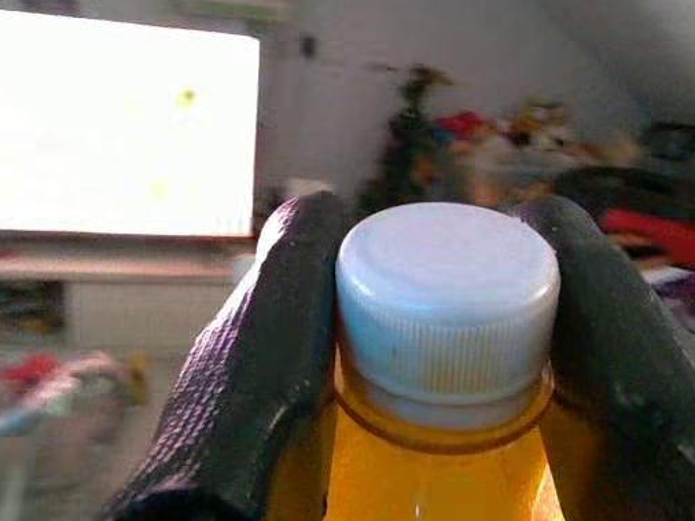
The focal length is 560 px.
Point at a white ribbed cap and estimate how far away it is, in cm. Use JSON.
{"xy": [449, 285], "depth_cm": 6.5}
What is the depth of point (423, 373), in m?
0.06
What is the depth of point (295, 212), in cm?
8.5
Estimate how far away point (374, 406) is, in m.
0.07
